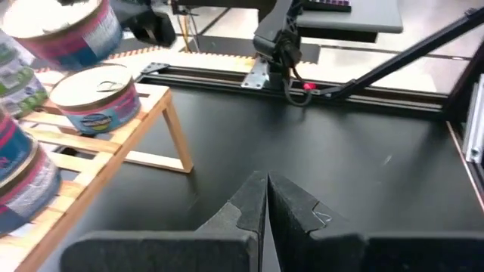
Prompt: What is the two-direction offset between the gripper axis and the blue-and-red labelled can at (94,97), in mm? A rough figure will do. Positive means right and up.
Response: -163, +11

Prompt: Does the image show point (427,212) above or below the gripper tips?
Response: Below.

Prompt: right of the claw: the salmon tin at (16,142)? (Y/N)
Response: N.

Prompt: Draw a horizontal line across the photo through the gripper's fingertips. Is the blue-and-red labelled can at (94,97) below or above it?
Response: Above.

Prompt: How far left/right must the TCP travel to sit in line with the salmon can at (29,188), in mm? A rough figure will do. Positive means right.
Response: -179

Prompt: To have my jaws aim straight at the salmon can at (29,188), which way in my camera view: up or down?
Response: down

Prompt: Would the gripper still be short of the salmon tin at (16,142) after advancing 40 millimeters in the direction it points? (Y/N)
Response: Y.

